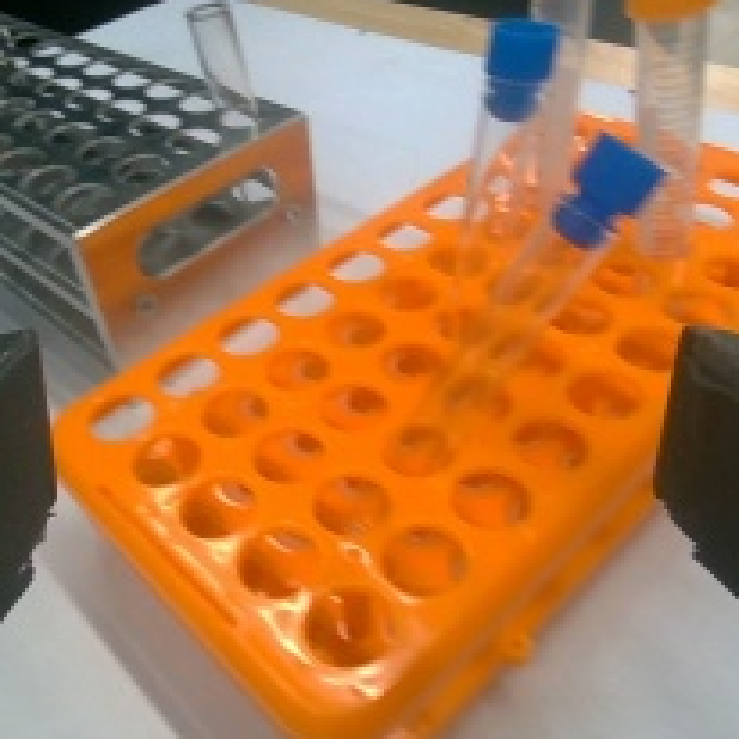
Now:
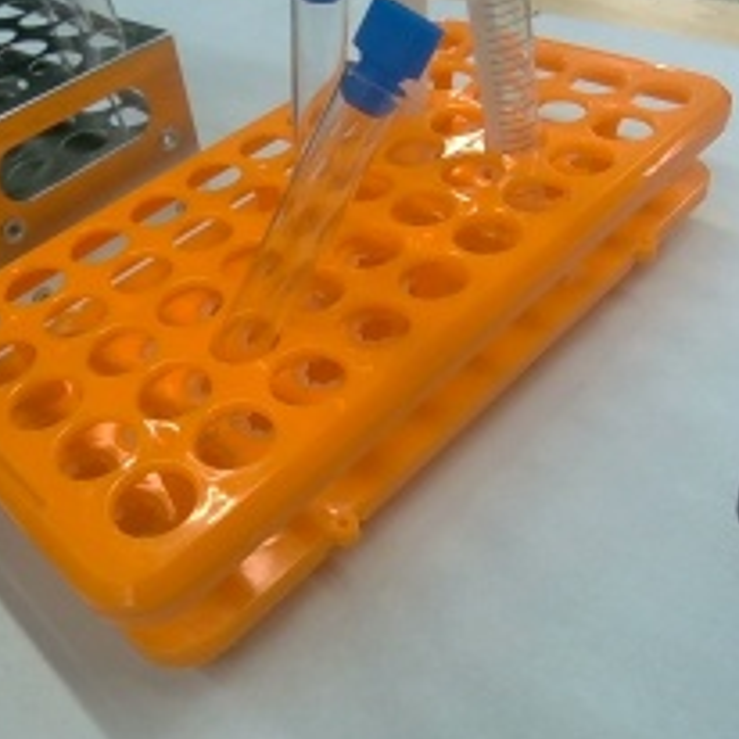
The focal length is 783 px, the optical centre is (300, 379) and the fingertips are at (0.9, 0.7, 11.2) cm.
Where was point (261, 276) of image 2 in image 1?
[440, 390]
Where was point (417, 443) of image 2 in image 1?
[588, 562]
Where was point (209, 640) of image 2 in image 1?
out of view
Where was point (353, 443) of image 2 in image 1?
[539, 571]
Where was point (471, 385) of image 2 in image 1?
[639, 503]
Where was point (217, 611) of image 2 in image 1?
[395, 737]
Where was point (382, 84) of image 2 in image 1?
[597, 219]
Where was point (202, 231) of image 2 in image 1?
[355, 327]
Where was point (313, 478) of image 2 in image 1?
[503, 608]
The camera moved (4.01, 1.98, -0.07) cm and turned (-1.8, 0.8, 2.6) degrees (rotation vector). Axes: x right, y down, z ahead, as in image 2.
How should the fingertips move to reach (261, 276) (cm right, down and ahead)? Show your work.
Same point in image 1: (440, 390)
Lens distortion: small
Corrected for the turn = (440, 390) rotated by (1.8, -0.8, -2.6) degrees = (429, 359)
Shift in x = 429 - 261 = 168 px
Pixels from centre = 429 - 300 = 129 px
Depth = (focal length · move right - pixels from centre · move ahead) / shift = (783 · 4.01 - 129 · (-0.07)) / 168 = (3139.83 - (-9.03)) / 168 = 3148.86 / 168 = 18.7 cm
Right of the camera = (x - centre x) · depth / focal length = (261 - 300) · 18.7 / 783 = -0.9 cm
Down from the camera = (y - centre y) · depth / focal length = (276 - 379) · 18.7 / 783 = -2.5 cm
From the fingertips = (right, down, depth) - fingertips = (-0.9, -2.5, 18.7) - (0.9, 0.7, 11.2) = (-1.8, -3.2, 7.5) cm
Between the fingers? no
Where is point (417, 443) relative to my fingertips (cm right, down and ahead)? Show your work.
Same point in image 1: (588, 562)
Lens distortion: small
Corrected for the turn = (588, 562) rotated by (1.8, -0.8, -2.6) degrees = (581, 523)
Shift in x = 581 - 417 = 164 px
Pixels from centre = 581 - 300 = 281 px
Depth = (focal length · move right - pixels from centre · move ahead) / shift = (783 · 4.01 - 281 · (-0.07)) / 164 = (3139.83 - (-19.67)) / 164 = 3159.5 / 164 = 19.3 cm
Right of the camera = (x - centre x) · depth / focal length = (417 - 300) · 19.3 / 783 = 2.9 cm
Down from the camera = (y - centre y) · depth / focal length = (443 - 379) · 19.3 / 783 = 1.6 cm
From the fingertips = (right, down, depth) - fingertips = (2.9, 1.6, 19.3) - (0.9, 0.7, 11.2) = (2.0, 0.9, 8.1) cm
Between the fingers? no
